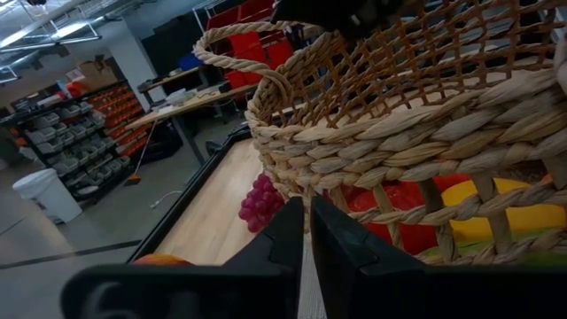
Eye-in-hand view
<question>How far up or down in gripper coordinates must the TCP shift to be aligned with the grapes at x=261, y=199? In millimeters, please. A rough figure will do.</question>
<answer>down 134</answer>
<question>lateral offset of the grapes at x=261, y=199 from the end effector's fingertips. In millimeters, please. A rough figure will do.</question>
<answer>left 45</answer>
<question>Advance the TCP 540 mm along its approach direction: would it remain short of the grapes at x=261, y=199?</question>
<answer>nope</answer>
